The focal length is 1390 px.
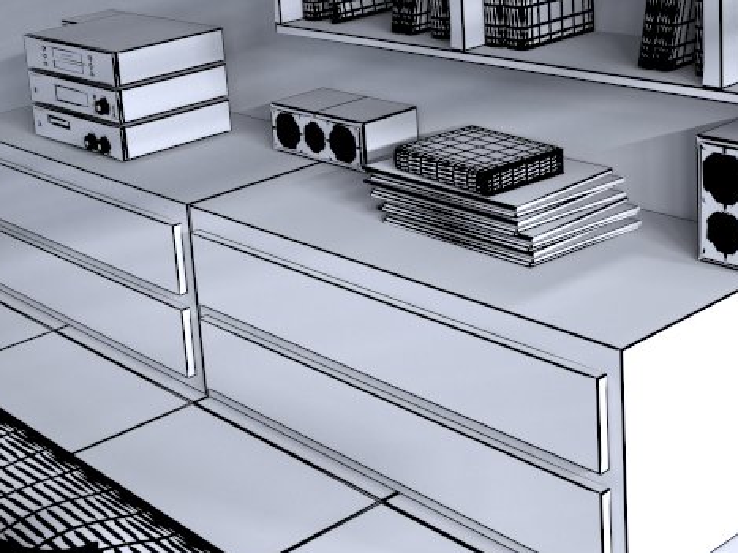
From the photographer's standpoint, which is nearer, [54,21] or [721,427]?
[721,427]

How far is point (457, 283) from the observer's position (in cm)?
250

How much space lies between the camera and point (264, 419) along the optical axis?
9.89 ft

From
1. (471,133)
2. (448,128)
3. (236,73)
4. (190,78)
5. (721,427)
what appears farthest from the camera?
(236,73)

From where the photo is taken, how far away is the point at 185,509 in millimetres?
2715

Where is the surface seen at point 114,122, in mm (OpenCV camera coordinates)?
(-608, -365, 3287)

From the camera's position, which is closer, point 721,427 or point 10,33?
point 721,427

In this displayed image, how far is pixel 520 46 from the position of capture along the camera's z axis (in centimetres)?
261

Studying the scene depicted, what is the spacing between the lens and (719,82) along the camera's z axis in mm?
2252

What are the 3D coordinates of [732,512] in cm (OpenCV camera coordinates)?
(62, 40, 254)

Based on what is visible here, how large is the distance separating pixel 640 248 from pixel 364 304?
511 mm

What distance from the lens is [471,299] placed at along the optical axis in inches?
95.5

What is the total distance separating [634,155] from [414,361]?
63 centimetres

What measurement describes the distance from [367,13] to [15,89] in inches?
79.2

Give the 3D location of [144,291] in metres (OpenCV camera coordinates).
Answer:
(-0.52, 0.04, 3.21)

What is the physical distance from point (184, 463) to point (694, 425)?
1.04 meters

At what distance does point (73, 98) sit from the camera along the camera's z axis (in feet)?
11.2

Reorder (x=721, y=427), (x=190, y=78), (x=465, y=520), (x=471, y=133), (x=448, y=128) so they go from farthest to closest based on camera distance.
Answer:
(x=190, y=78) > (x=448, y=128) > (x=471, y=133) > (x=465, y=520) > (x=721, y=427)

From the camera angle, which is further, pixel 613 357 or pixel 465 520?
pixel 465 520

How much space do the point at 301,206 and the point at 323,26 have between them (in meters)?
0.39

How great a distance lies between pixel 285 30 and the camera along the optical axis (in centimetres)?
301

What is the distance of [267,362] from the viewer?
114 inches

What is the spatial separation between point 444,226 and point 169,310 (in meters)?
0.76
